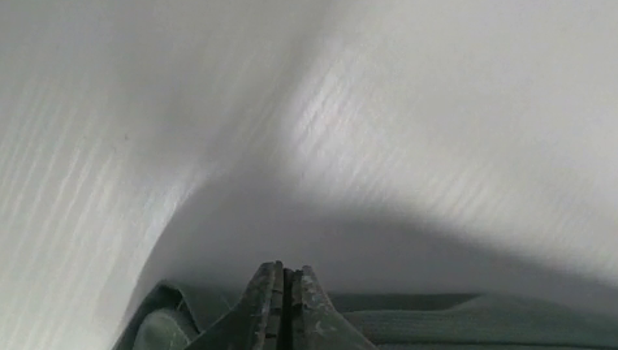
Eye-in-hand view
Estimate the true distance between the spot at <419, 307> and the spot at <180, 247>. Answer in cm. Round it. 9 centimetres
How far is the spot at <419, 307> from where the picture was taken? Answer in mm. 212 millimetres
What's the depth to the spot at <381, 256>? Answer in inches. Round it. 8 inches
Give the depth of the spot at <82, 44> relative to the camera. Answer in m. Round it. 0.16 metres
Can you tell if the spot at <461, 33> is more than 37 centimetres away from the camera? no
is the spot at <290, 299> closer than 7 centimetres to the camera no
